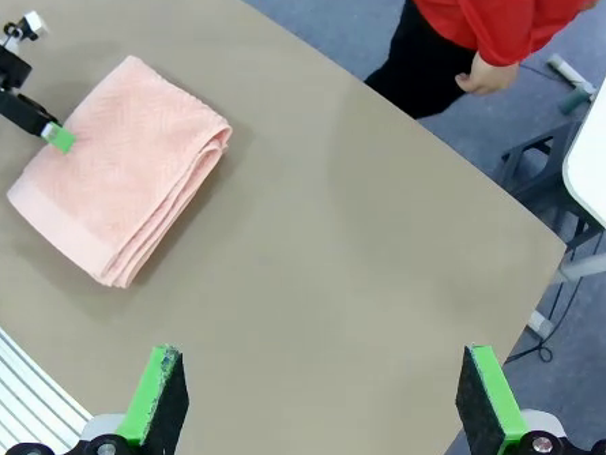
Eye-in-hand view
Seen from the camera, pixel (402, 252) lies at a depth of 0.66 metres.
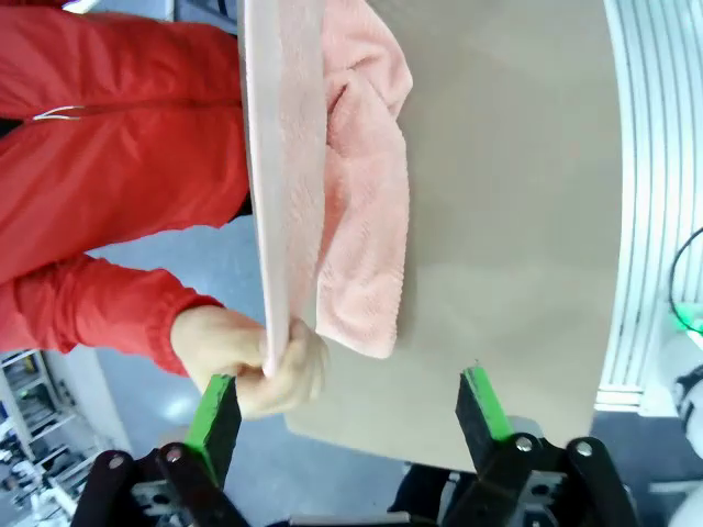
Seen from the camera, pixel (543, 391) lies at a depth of 0.56 metres.
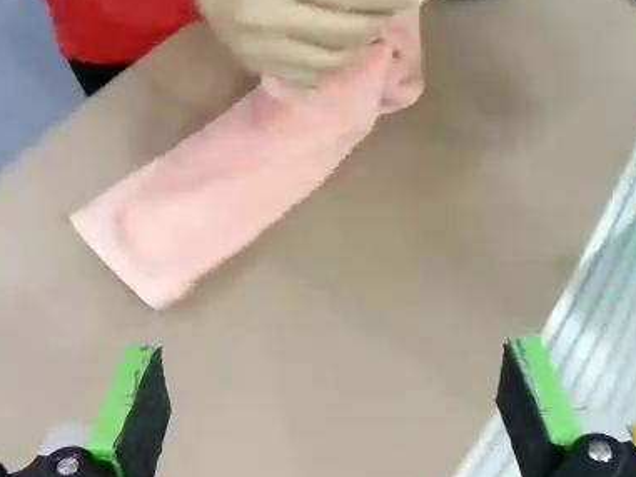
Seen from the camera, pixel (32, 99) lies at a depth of 1.69 metres.
